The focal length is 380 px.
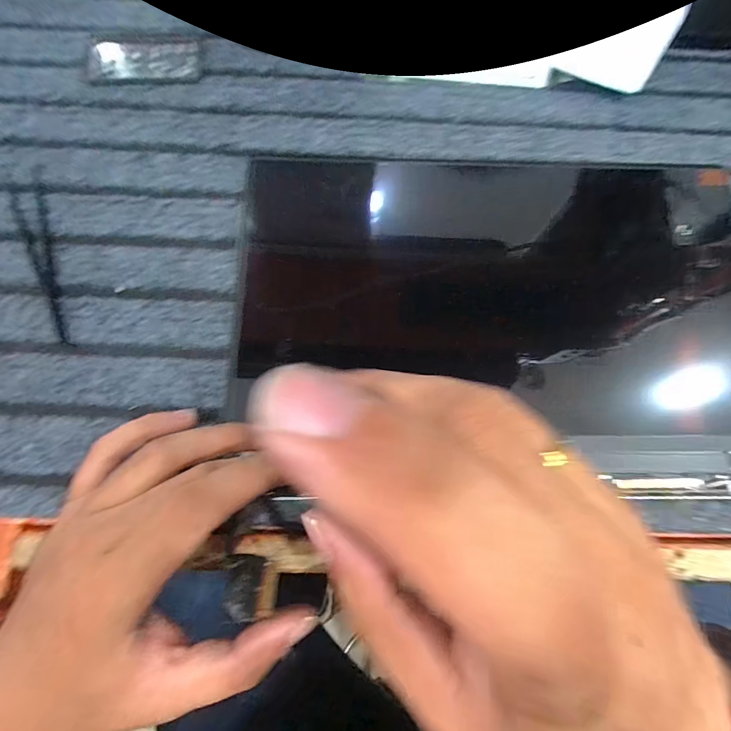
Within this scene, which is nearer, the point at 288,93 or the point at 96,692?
the point at 96,692

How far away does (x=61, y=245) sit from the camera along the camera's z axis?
0.236 metres

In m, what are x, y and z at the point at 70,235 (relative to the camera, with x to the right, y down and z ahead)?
(-0.181, -0.080, 0.236)

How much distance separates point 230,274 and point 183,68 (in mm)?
170

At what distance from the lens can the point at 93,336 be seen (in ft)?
0.720

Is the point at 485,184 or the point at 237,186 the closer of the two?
the point at 237,186

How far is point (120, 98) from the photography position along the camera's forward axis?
26.4cm

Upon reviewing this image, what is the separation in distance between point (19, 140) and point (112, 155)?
61 millimetres

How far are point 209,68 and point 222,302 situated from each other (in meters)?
0.186

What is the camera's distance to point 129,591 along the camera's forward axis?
0.435 ft

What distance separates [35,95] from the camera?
0.264m

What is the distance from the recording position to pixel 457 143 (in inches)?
10.51

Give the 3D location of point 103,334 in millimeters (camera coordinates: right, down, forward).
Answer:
(-150, -17, 221)

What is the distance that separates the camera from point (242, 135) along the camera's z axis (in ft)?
0.864

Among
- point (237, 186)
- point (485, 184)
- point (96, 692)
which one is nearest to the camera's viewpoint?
point (96, 692)

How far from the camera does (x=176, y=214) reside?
24.5 centimetres

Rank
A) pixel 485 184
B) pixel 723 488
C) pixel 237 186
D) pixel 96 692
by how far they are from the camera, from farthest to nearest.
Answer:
1. pixel 485 184
2. pixel 237 186
3. pixel 723 488
4. pixel 96 692

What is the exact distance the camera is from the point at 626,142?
0.271 meters

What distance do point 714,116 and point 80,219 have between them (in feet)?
1.450

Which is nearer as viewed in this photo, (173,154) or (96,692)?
(96,692)

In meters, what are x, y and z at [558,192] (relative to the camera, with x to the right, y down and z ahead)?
(0.335, -0.300, 0.667)

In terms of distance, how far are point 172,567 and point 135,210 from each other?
0.215m
